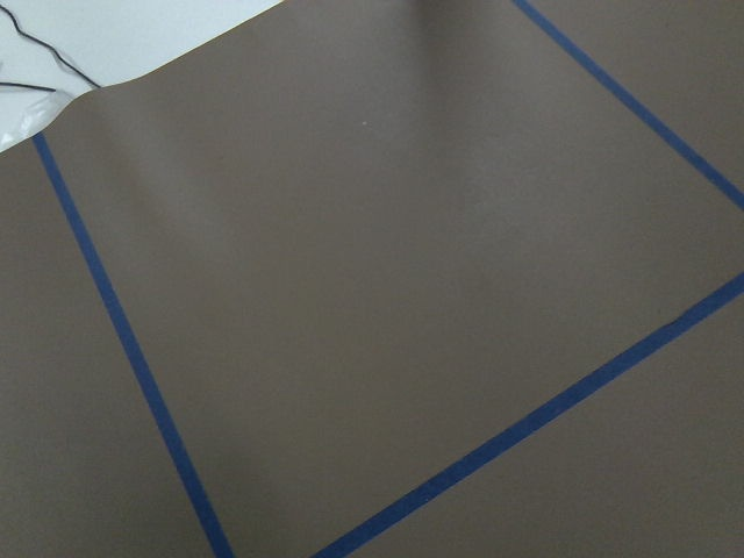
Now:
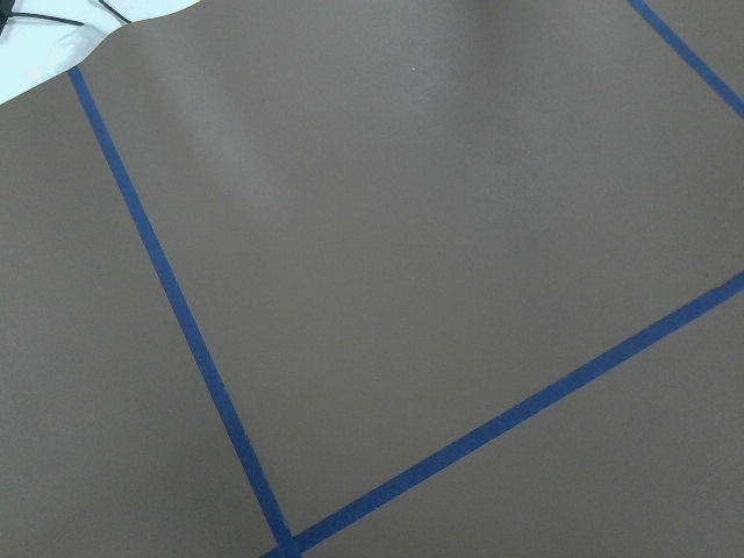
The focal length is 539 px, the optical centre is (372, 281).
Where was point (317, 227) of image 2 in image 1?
[274, 278]
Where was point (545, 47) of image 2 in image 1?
[491, 97]
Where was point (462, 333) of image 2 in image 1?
[418, 378]
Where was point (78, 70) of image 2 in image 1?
[42, 135]
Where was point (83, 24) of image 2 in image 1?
[55, 91]
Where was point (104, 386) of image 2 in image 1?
[60, 447]
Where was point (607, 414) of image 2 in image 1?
[565, 455]
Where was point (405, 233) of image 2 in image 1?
[360, 280]
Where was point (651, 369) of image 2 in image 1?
[606, 406]
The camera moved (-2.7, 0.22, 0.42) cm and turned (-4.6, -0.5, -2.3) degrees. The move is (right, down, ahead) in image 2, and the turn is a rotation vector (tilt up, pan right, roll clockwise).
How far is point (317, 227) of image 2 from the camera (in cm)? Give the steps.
Same point in image 1: (274, 278)
Lens distortion: small
Corrected for the turn = (274, 278) rotated by (4.6, 0.5, 2.3) degrees = (280, 231)
Shift in x = 280 - 317 = -37 px
Pixels from centre = 280 - 372 = -92 px
Depth = (focal length * move right - pixels from centre * move ahead) / shift = (539 * (-2.7) - (-92) * 0.42) / (-37) = (-1455.3 - (-38.64)) / (-37) = -1416.66 / (-37) = 38.3 cm
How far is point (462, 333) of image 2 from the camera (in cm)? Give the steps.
Same point in image 1: (418, 378)
Lens distortion: small
Corrected for the turn = (418, 378) rotated by (4.6, 0.5, 2.3) degrees = (419, 336)
Shift in x = 419 - 462 = -43 px
Pixels from centre = 419 - 372 = 47 px
Depth = (focal length * move right - pixels from centre * move ahead) / shift = (539 * (-2.7) - 47 * 0.42) / (-43) = (-1455.3 - 19.74) / (-43) = -1475.04 / (-43) = 34.3 cm
